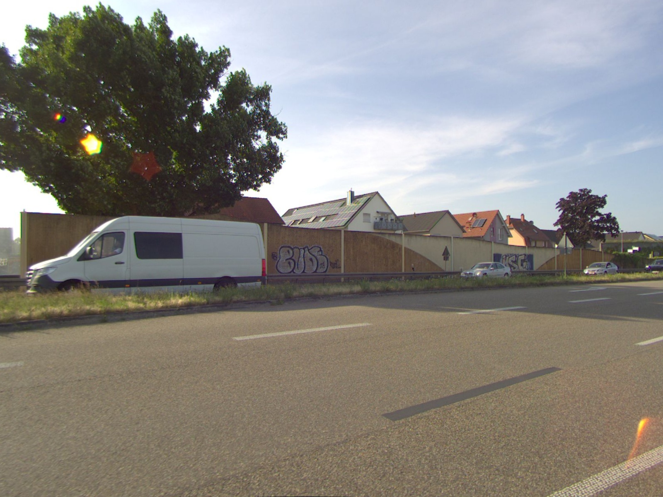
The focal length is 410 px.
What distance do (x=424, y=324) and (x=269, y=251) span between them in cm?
740

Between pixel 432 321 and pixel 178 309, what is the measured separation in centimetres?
567

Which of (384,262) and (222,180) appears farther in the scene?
(384,262)

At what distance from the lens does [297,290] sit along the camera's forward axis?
39.7 feet

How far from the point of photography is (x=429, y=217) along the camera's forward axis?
68.0 m

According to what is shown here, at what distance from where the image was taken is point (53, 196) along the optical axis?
22.3m

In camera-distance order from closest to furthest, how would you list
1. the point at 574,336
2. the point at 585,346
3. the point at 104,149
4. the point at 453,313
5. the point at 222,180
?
1. the point at 585,346
2. the point at 574,336
3. the point at 453,313
4. the point at 104,149
5. the point at 222,180

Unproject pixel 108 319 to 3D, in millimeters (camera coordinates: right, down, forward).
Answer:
(-4375, 1331, 7756)

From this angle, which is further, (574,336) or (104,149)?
(104,149)

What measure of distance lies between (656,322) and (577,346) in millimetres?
4240

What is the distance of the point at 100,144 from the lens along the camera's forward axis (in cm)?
1912

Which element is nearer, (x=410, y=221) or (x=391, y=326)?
(x=391, y=326)

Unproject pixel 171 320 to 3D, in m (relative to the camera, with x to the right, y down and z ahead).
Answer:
(-3.15, 1.37, 7.85)

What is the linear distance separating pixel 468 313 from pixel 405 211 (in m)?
66.7

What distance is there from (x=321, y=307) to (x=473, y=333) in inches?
151

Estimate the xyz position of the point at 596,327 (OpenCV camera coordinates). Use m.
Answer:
(5.28, 1.53, 8.47)

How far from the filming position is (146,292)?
9702 mm

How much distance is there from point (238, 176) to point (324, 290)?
545 inches

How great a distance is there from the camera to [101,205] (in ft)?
69.3

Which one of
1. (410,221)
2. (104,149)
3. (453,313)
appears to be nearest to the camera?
(453,313)

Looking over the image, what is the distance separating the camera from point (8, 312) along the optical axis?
7122mm

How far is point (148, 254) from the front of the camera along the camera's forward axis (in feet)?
38.5

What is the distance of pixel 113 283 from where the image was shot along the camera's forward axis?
452 inches
